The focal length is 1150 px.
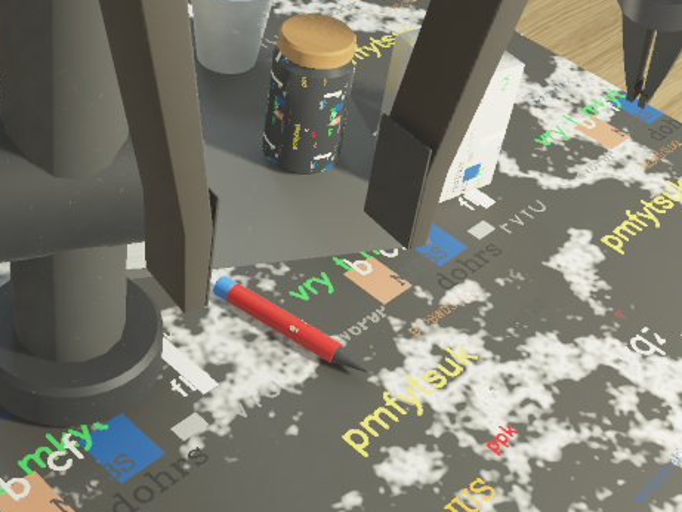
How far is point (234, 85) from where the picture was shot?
1.004 metres

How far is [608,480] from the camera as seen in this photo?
73.4 centimetres

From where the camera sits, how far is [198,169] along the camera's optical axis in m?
0.251

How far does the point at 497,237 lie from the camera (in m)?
0.899

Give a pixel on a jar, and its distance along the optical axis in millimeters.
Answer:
[309,93], 865 millimeters

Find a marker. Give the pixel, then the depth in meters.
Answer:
(284, 323), 0.778 meters

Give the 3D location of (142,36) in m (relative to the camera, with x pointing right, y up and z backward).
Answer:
(-0.039, 0.043, -0.224)

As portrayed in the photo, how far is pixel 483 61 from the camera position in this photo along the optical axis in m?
0.285

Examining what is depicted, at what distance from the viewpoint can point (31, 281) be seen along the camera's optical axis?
2.150 ft

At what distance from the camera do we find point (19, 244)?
1.994 ft

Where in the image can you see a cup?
[230, 19]

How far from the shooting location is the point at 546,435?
754 mm

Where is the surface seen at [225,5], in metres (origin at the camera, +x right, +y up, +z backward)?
(-0.097, 0.210, -0.959)
